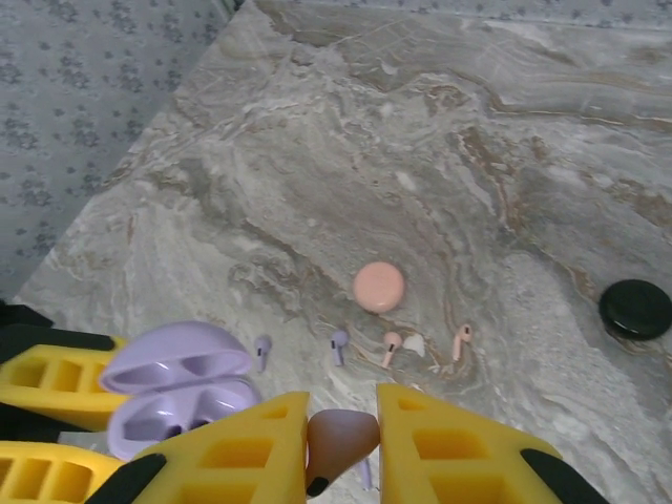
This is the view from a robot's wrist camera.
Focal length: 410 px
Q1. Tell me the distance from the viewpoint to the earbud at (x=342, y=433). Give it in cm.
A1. About 8.7 centimetres.

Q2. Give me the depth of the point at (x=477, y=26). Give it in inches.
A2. About 20.4 inches.

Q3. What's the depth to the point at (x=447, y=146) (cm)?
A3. About 45.4 centimetres.

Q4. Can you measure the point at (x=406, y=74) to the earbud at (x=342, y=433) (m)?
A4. About 0.515 metres.

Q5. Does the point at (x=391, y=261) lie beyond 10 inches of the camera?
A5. Yes.

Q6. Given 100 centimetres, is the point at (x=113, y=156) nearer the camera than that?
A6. Yes.

